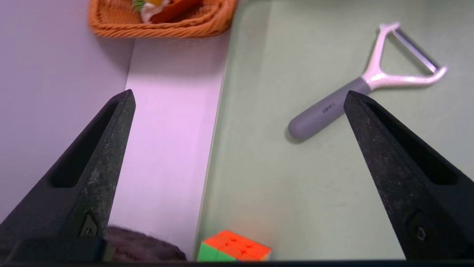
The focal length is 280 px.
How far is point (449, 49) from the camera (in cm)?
24.8
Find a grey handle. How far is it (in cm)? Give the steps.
Location: (320, 114)
Edge pixels: (291, 135), (366, 82)
Size in pixels = sqrt((366 - 291)^2 + (135 - 82)^2) = 92 px
Actual size ≈ 8.5 cm
Depth = focal length * actual size / size in pixels = 280 * 8.5 / 92 = 25.9 cm
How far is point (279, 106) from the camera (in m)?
0.309
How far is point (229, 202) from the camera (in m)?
0.316
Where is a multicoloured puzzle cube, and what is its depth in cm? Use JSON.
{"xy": [227, 248], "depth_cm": 26.6}
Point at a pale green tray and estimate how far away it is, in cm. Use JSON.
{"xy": [291, 196], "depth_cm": 28.7}
